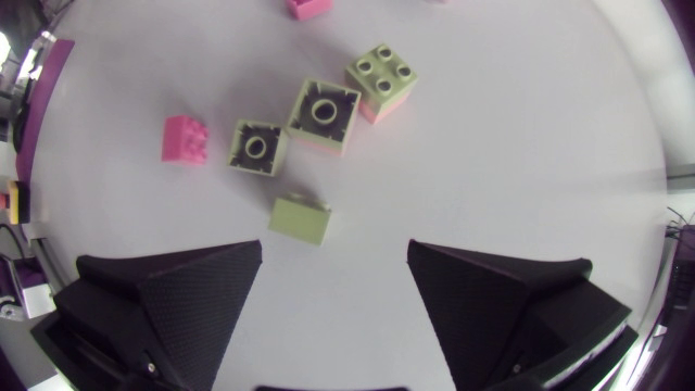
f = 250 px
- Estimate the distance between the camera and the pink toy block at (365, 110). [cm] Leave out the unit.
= 15.5
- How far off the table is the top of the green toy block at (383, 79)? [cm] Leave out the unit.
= 4.2
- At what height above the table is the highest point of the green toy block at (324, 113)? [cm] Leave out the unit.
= 4.1
